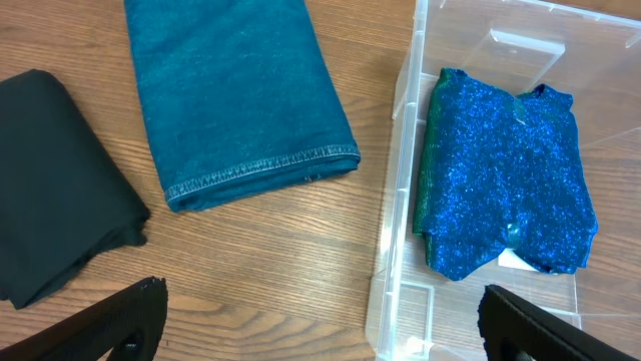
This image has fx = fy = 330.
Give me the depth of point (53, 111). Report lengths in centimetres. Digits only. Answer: 35.9
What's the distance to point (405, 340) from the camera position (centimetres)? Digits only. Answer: 35.0
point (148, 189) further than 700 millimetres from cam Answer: no
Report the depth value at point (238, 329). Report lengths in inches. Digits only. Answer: 13.4
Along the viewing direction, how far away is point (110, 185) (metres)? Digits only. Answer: 0.340
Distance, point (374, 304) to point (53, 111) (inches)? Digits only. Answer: 16.3
